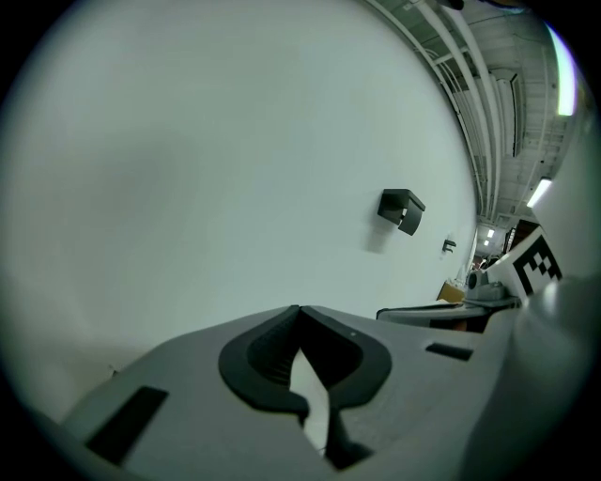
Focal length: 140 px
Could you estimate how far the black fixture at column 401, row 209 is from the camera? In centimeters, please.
41.9cm
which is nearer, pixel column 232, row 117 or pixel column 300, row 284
Pixel column 232, row 117
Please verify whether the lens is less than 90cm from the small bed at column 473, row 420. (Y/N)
I can't answer that: there isn't a small bed in the photo.
